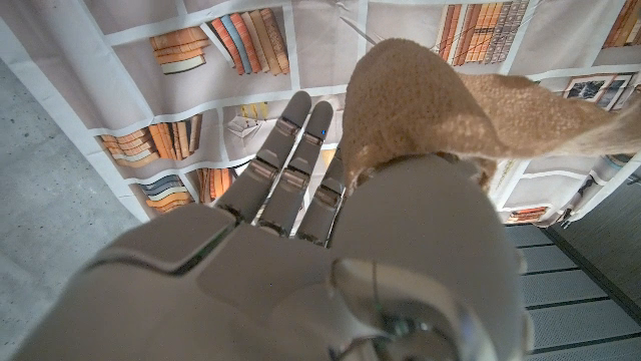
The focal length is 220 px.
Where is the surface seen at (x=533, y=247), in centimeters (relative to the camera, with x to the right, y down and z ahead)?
(156.6, 40.8, 167.1)

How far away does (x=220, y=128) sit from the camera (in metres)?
0.542

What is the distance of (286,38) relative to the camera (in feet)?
1.448

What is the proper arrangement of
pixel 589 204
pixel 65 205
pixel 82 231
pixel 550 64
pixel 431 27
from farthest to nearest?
1. pixel 589 204
2. pixel 82 231
3. pixel 65 205
4. pixel 550 64
5. pixel 431 27

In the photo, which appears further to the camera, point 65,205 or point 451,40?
point 65,205

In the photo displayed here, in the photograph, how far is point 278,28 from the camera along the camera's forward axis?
43.4 centimetres

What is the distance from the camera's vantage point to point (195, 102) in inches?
20.24

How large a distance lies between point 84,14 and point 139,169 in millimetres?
325

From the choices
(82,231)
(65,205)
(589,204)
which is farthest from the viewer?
(589,204)

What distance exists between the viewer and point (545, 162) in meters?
0.708

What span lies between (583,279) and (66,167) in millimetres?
2707

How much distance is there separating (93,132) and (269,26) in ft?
1.587

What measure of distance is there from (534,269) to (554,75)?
155.6 centimetres

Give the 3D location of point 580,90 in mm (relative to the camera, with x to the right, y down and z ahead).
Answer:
(664, -234, 579)

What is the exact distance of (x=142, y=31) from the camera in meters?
0.426

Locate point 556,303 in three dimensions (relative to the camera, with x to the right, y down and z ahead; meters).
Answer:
(1.480, 0.678, 1.423)

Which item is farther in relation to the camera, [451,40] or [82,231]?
[82,231]

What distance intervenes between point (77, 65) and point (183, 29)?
23.1 cm

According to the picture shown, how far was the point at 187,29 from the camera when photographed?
1.373 feet

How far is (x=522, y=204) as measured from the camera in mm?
810

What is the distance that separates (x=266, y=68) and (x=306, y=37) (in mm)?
99

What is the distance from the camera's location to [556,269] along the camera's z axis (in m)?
1.568

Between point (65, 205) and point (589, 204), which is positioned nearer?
point (65, 205)
